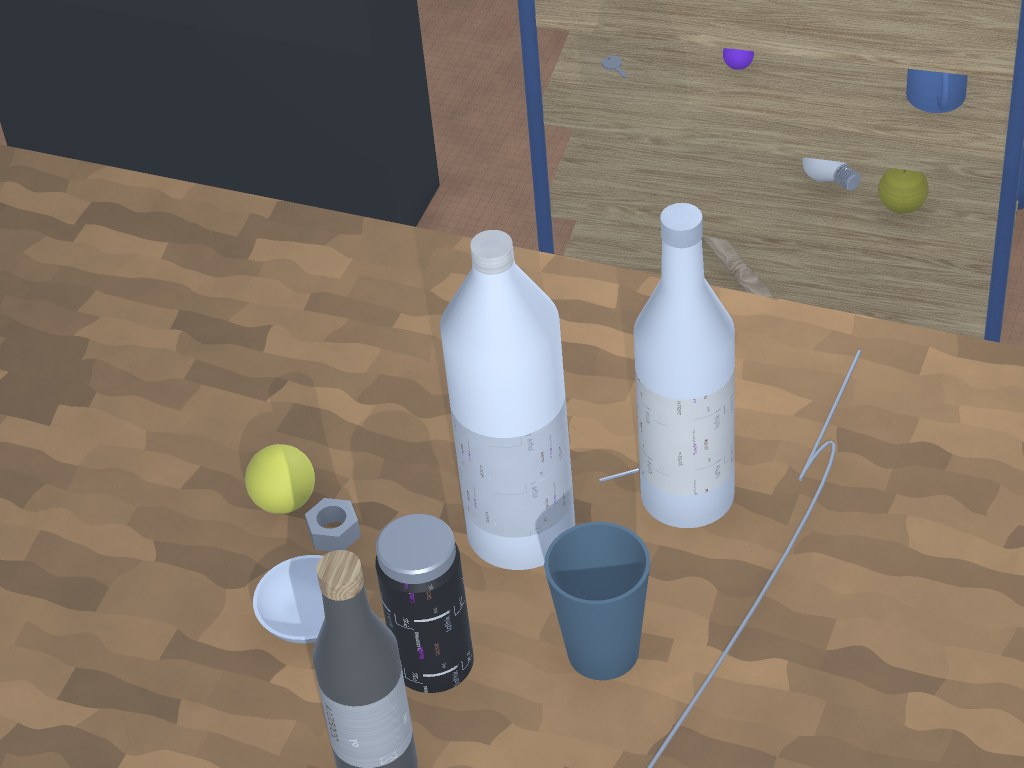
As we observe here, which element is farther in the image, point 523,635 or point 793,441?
point 793,441

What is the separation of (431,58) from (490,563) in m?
1.82

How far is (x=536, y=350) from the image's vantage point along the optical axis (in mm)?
1642

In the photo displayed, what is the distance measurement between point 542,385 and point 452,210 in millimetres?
1617

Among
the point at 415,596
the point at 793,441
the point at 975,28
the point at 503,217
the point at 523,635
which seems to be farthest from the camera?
the point at 503,217

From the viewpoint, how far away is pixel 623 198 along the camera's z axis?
299.4cm

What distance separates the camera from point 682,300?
166.8 cm

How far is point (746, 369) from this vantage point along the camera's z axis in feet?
6.36

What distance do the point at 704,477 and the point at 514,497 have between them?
15.5 cm

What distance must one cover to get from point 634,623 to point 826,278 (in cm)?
148.1

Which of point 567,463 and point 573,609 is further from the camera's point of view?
point 567,463

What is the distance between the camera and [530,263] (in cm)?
205.1

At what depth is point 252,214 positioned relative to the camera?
212.4 cm

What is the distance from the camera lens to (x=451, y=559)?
163.5cm

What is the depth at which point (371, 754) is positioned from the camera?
5.324 feet

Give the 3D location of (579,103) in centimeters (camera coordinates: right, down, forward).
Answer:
(8.6, -35.7, 289.2)

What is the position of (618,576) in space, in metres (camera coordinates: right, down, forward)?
(0.081, 0.146, 1.718)
